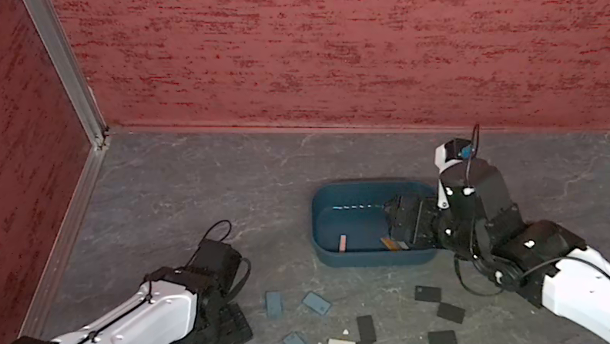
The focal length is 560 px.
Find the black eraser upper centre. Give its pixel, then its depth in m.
(365, 323), 0.948 m
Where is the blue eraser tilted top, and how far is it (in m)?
(315, 301), 0.969 m
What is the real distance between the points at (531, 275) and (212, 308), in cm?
38.0
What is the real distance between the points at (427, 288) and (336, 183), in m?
0.294
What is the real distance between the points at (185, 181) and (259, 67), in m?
0.278
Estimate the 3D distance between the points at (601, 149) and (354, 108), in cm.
54.6
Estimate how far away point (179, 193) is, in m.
1.124
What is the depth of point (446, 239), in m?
0.693
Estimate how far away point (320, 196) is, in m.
1.042
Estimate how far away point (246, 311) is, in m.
0.959
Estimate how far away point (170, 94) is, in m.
1.189
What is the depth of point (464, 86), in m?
1.163
